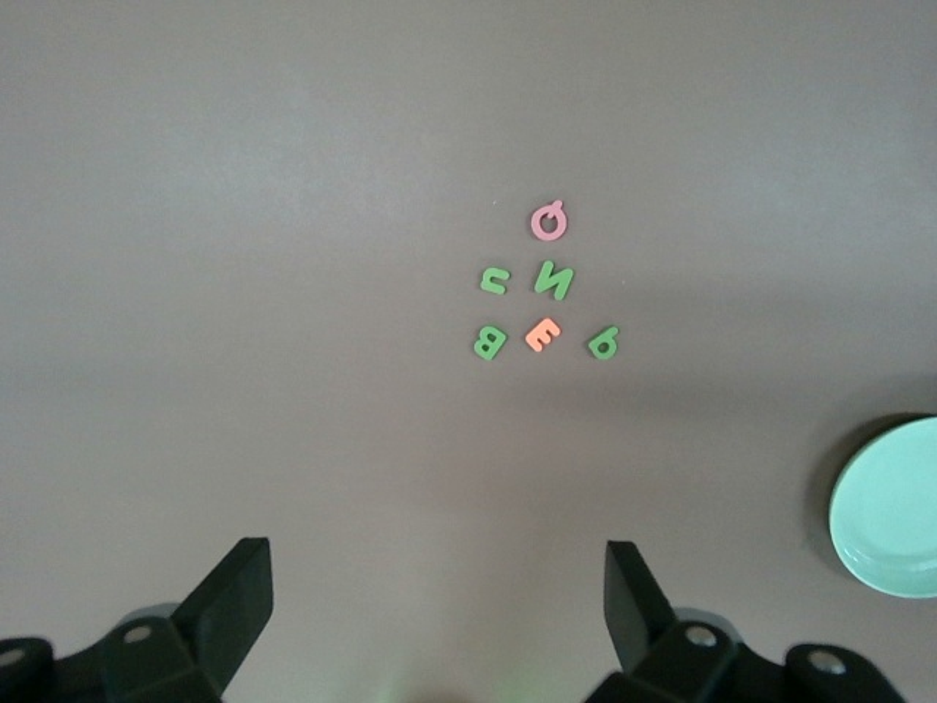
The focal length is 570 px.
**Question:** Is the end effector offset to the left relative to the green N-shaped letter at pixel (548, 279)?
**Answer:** yes

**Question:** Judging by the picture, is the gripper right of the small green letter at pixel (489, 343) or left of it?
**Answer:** left

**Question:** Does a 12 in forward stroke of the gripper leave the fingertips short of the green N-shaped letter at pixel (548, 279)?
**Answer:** yes

